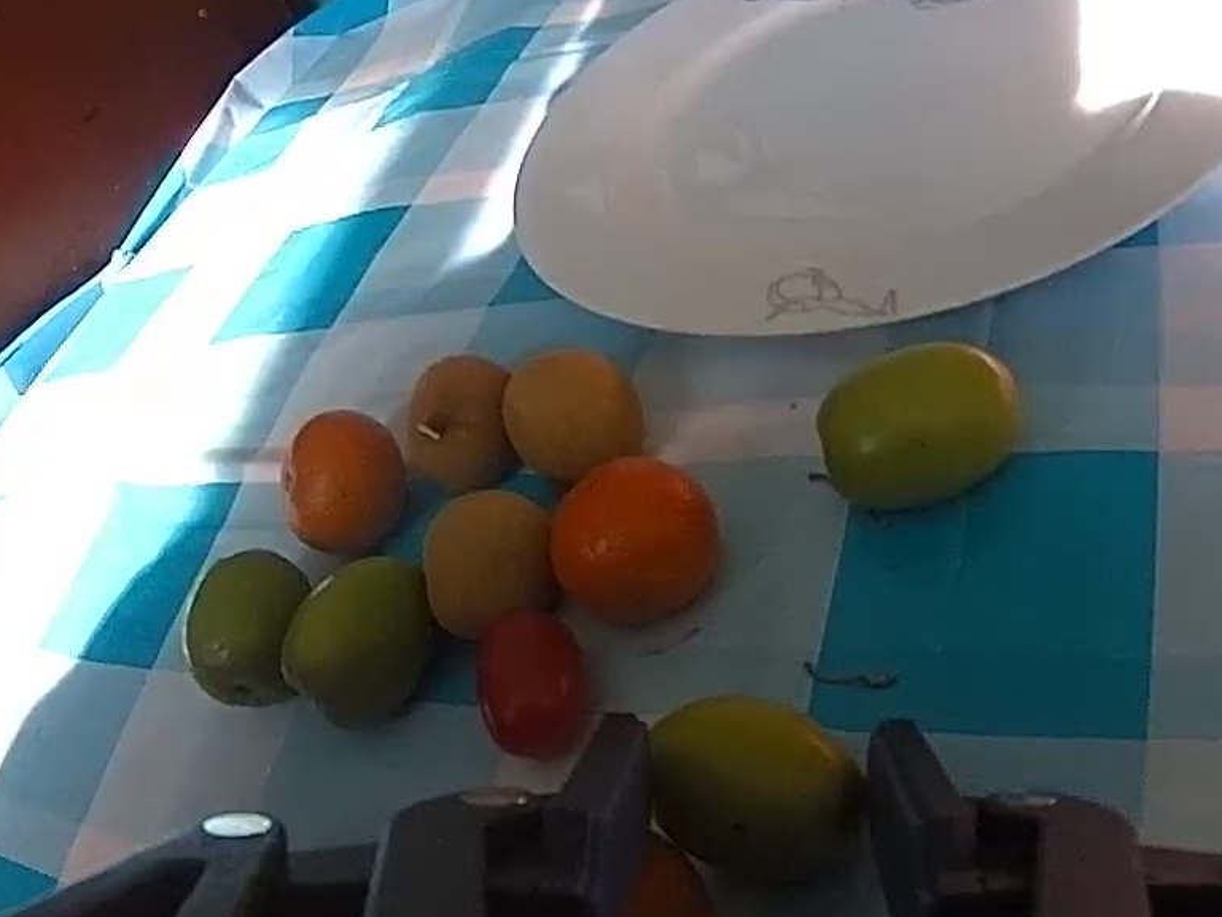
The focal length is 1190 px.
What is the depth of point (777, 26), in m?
0.348
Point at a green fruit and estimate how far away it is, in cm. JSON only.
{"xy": [914, 427], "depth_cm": 20.1}
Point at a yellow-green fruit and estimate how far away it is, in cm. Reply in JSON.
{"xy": [754, 787], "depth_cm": 16.4}
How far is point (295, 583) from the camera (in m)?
0.236
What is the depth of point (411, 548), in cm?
25.5
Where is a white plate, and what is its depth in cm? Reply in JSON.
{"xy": [869, 126], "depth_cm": 29.8}
